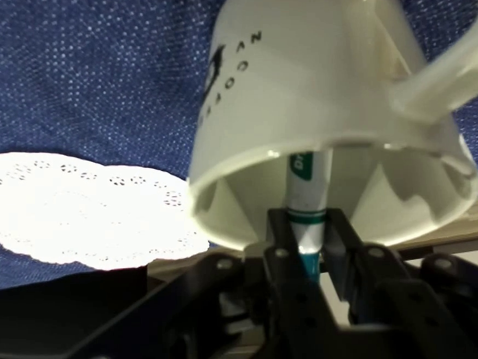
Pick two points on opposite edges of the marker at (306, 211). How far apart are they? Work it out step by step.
Physical size ≈ 1.4 cm
Edges: (288, 210), (325, 214)
Size in pixels = √((325 − 288)² + (214 − 210)²) = 37 px
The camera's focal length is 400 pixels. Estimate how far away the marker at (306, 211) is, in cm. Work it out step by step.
Depth = focal length × physical size / size in pixels = 400 × 1.4 / 37 = 15.1 cm
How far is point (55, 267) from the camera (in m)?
0.469
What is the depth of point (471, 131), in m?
0.242
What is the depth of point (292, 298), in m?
0.097
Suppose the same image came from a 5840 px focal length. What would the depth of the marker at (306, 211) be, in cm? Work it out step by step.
Depth = focal length × physical size / size in pixels = 5840 × 1.4 / 37 = 221.0 cm
